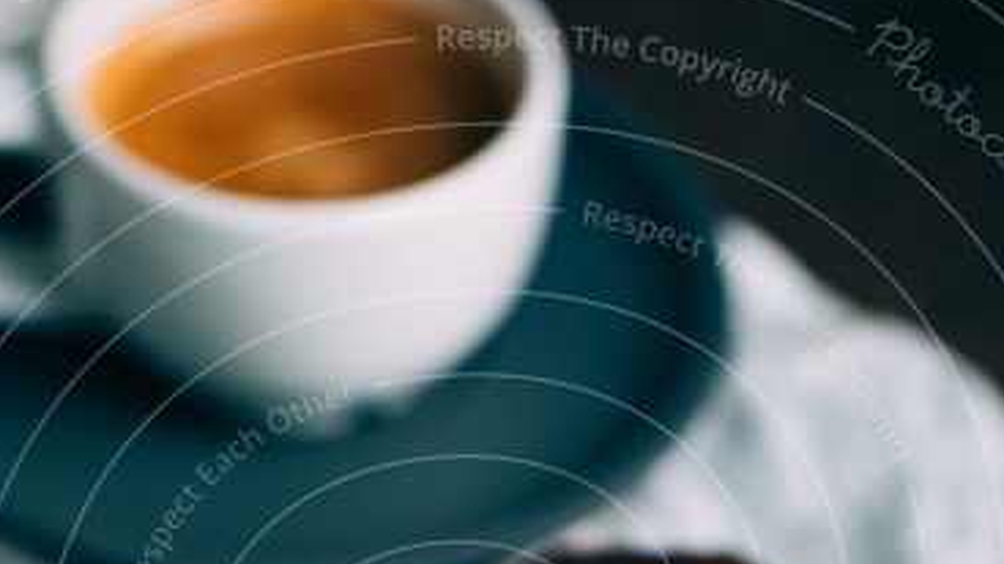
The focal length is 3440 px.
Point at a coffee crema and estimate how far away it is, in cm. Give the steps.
Position in the image: (296, 91)
Opposite edges: (88, 86), (504, 97)
Span in the image = √((504 - 88)² + (97 - 86)²) = 416 px
True span ≈ 5.7 cm
Distance = focal length × true span / span in the image = 3440 × 5.7 / 416 = 47.1 cm
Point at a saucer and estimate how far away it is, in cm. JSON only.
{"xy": [277, 469], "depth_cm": 45.5}
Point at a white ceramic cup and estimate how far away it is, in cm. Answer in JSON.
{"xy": [236, 245], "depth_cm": 44.2}
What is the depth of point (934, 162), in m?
0.516
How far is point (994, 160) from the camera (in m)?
0.517
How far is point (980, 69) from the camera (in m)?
0.528
